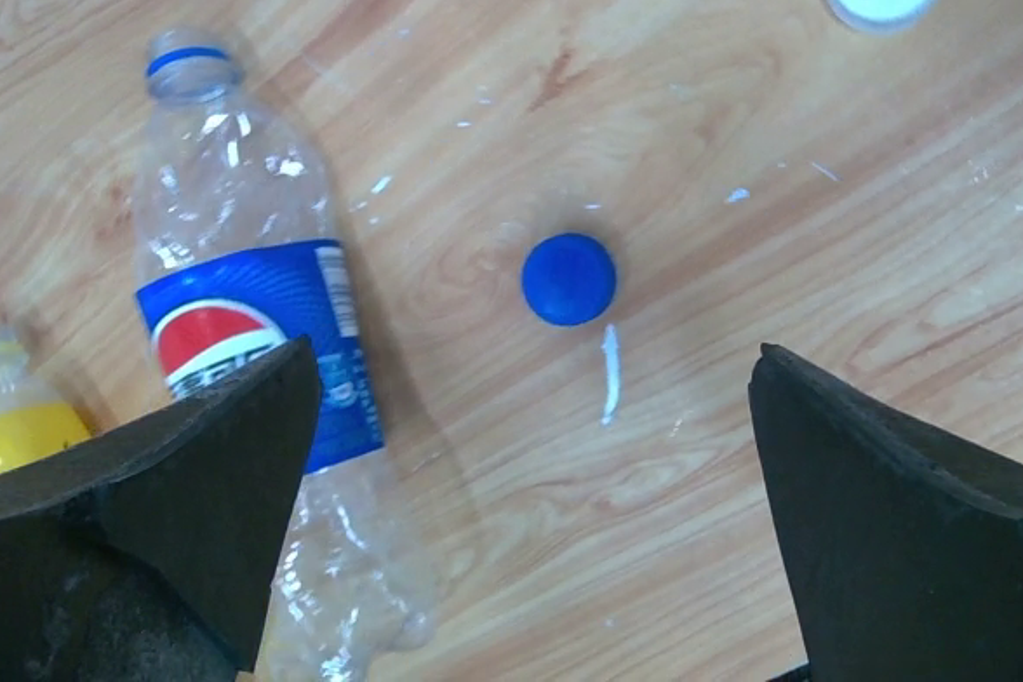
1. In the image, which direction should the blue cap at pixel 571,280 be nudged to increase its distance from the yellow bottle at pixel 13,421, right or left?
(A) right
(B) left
(A) right
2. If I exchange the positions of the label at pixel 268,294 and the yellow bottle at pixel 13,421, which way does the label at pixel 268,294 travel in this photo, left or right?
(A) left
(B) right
(A) left
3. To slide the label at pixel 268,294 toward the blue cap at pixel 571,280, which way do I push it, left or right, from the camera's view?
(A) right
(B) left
(A) right
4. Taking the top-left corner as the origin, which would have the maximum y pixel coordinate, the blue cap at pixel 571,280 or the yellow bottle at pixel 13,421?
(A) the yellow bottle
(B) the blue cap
(A) the yellow bottle
